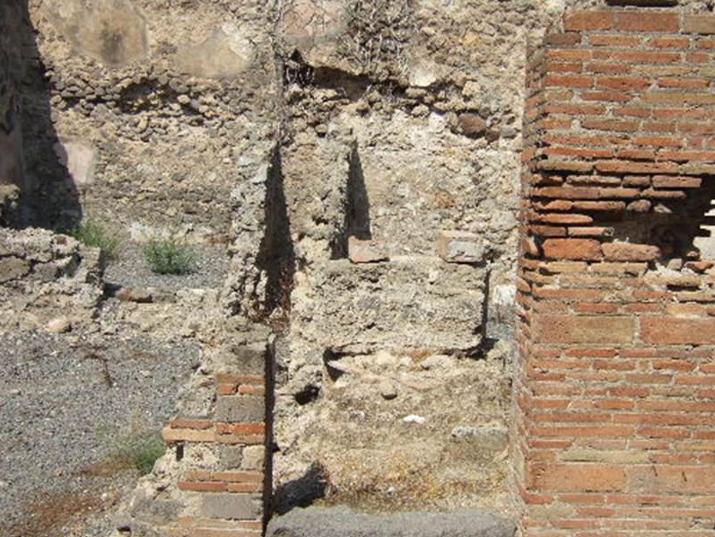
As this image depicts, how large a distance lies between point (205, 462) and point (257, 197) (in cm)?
545

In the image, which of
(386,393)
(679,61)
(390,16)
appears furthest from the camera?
(390,16)

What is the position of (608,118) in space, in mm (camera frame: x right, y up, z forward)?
(1119, 669, 3544)

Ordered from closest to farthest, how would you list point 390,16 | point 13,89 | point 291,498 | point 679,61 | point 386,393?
point 679,61
point 291,498
point 386,393
point 390,16
point 13,89

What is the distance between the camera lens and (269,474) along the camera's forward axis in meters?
4.01

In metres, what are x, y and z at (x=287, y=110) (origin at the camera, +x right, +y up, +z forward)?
(-0.97, 2.20, 11.21)

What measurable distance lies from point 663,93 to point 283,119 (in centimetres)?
821

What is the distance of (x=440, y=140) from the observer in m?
11.1

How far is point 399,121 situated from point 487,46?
1611 millimetres

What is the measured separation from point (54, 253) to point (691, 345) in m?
7.33

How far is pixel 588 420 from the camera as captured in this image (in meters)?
3.70

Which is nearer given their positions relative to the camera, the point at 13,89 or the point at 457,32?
the point at 457,32

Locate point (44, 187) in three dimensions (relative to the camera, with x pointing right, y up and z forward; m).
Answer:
(-5.32, 1.38, 13.76)

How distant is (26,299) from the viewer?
8.95 metres

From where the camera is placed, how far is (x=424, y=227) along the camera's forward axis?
11.1m

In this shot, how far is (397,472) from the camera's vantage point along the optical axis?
16.2 feet

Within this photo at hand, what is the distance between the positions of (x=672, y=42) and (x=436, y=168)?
24.8 feet

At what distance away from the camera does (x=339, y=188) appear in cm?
875

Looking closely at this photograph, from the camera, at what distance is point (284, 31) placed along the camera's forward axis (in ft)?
37.6

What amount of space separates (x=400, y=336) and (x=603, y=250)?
242 centimetres

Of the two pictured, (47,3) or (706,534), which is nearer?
(706,534)

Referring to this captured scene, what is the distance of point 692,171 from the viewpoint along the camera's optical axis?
11.7ft

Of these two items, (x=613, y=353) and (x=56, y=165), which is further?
(x=56, y=165)
